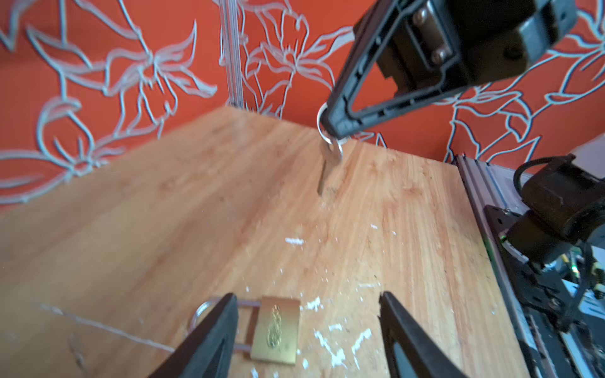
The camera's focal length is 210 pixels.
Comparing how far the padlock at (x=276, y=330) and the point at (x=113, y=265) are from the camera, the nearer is the padlock at (x=276, y=330).
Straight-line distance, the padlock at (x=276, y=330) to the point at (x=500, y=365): 246 mm.
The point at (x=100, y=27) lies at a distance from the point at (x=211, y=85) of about 287 mm.
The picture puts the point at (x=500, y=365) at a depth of 231 mm.
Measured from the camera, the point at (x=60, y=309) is 229 mm away.
